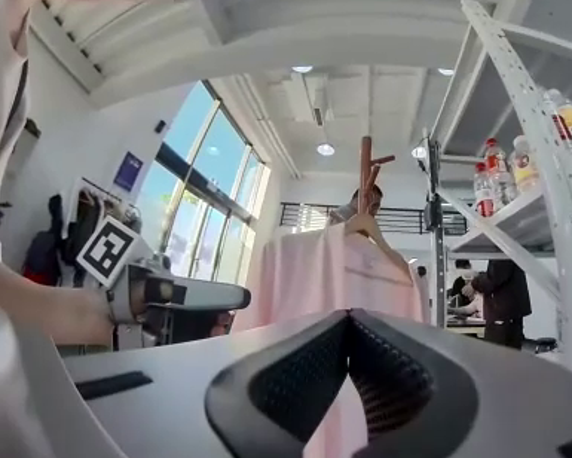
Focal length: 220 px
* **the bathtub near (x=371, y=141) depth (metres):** No bathtub in this image.
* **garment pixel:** (x=329, y=274)
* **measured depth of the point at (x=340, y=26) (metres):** 1.1
